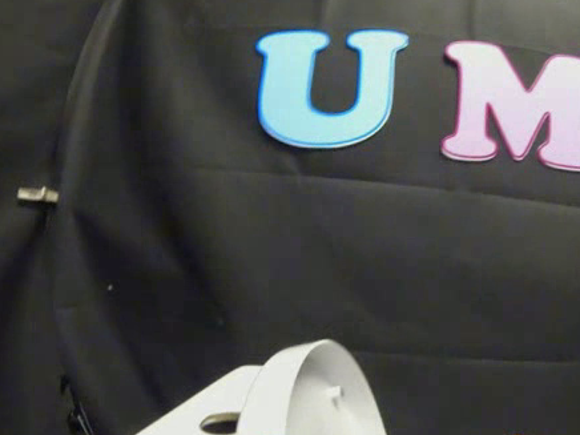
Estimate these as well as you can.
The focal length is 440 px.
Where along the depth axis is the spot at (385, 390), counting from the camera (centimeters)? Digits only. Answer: 80.6
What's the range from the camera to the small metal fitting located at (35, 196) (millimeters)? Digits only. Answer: 885
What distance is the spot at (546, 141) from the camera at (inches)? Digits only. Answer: 30.8
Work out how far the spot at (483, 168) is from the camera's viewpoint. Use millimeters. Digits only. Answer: 800
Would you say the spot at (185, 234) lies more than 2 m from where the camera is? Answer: Nope
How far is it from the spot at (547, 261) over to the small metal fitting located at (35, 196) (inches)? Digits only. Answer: 44.3
